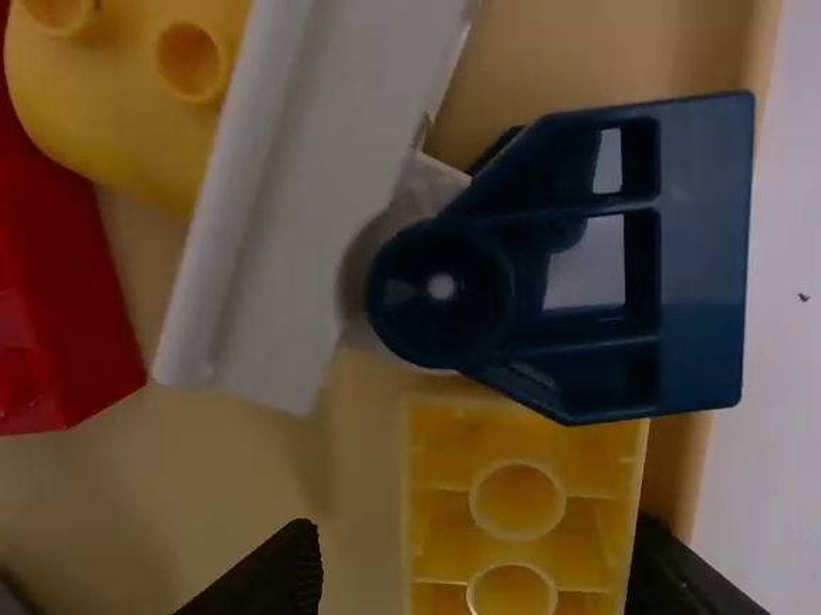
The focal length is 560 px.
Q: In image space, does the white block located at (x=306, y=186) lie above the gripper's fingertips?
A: Yes.
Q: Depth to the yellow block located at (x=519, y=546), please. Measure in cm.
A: Roughly 8.0 centimeters.
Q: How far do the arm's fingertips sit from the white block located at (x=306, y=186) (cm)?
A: Roughly 6.8 centimeters.
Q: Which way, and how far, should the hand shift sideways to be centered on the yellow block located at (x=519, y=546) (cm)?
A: Right by 0.7 centimeters.
